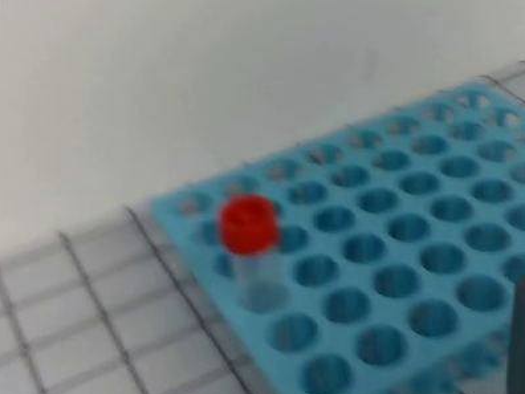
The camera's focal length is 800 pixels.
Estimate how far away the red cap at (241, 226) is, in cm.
41.4
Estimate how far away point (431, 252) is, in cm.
47.1
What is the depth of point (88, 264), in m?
0.572
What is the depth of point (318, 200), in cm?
51.9
